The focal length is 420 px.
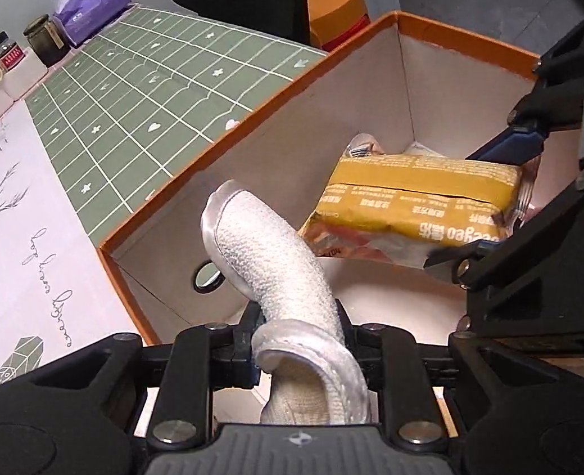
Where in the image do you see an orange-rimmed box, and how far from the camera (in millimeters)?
[253, 132], 203 millimeters

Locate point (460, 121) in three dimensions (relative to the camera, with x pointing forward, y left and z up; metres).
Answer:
(0.254, -0.111, 0.075)

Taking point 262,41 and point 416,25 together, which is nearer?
point 416,25

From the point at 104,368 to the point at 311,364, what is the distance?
46 mm

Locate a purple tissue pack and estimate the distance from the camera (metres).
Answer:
(93, 5), 0.673 metres

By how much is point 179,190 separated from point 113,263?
0.152ft

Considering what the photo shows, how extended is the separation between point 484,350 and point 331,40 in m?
0.873

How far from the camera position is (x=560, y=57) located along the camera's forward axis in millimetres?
134

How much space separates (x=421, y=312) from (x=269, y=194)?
4.41 inches

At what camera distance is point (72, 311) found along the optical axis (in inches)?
12.58

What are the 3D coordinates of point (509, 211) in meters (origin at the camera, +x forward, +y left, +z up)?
(0.165, -0.094, 0.010)

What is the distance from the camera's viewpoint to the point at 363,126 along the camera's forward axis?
0.845ft

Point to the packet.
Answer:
(421,205)

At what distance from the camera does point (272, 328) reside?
0.323 feet

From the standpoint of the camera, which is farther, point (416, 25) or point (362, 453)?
point (416, 25)

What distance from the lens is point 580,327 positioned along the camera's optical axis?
7.5cm

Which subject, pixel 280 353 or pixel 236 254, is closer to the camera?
pixel 280 353

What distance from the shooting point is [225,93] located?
41.7cm

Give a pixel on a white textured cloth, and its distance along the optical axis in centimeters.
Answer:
[275,267], 12.1 centimeters

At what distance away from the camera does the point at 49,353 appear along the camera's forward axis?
0.992ft

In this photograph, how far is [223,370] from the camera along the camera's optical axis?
0.329ft
